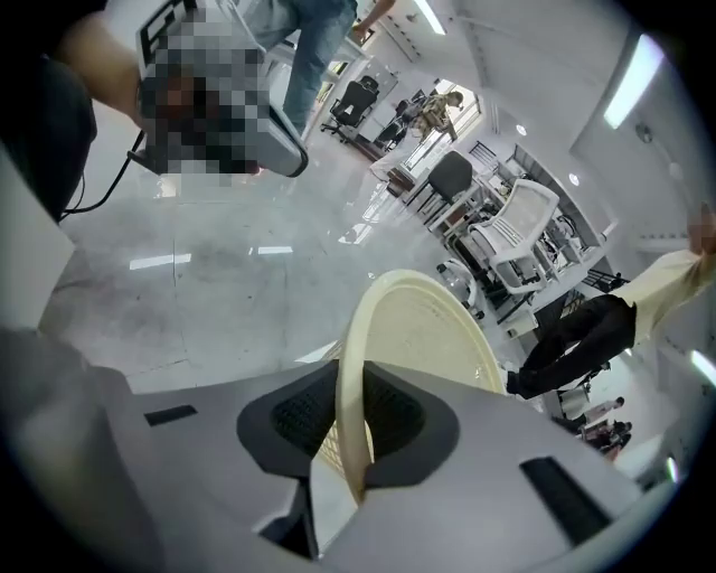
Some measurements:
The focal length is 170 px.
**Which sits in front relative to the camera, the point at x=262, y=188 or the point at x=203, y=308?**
The point at x=203, y=308.

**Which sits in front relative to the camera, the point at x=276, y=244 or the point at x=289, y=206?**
The point at x=276, y=244.

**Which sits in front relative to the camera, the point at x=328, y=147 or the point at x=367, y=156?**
The point at x=328, y=147.

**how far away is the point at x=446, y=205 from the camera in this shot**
1695 mm.

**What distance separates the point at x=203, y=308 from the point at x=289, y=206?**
470 mm.

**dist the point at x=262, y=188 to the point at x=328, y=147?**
1712 mm.

